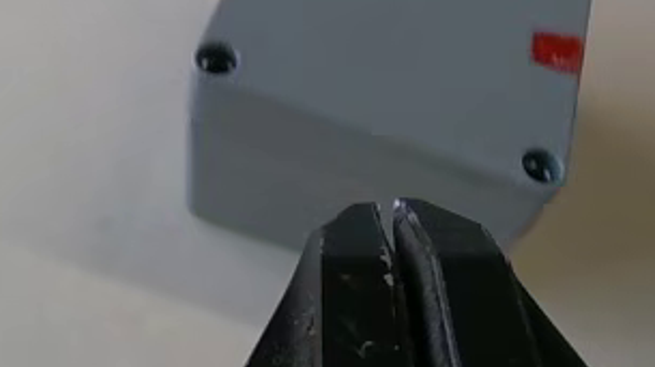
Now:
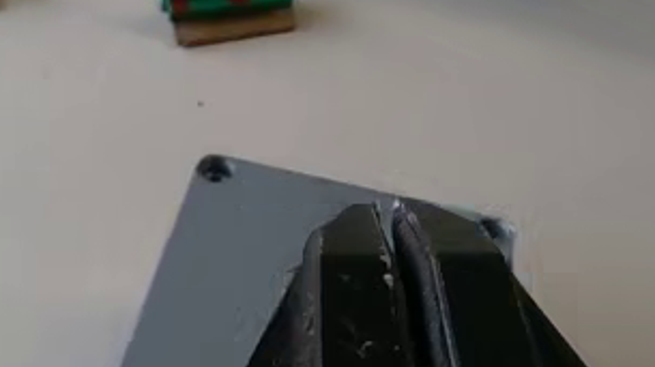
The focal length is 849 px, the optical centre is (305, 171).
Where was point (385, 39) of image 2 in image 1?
out of view
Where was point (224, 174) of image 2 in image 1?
out of view
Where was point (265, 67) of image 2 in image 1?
out of view
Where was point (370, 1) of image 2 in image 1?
out of view
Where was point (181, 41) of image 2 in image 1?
out of view
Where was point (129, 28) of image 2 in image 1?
out of view
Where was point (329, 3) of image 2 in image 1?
out of view
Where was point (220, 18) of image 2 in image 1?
out of view
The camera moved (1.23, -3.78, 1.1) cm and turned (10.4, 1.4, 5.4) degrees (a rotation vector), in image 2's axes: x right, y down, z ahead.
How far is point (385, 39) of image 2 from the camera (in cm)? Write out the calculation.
Same point in image 1: out of view, so can't triangulate
Estimated depth ~ 29.8 cm
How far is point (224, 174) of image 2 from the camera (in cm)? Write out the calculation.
Same point in image 1: out of view, so can't triangulate
Estimated depth ~ 18.5 cm
